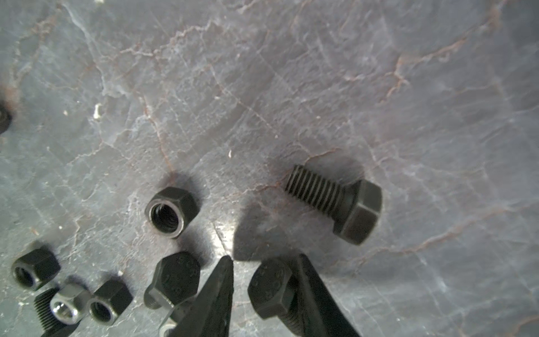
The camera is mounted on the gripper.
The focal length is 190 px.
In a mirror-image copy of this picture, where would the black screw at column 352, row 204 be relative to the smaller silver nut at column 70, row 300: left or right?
Left
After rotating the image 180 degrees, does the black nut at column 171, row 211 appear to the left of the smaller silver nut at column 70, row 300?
Yes
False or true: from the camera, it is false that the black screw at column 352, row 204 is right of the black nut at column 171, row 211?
False
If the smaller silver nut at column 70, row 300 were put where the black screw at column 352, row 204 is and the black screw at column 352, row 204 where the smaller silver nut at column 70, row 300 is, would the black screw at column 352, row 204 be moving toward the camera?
No
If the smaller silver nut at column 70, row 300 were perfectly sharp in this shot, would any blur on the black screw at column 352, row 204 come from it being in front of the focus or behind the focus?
In front of the focus
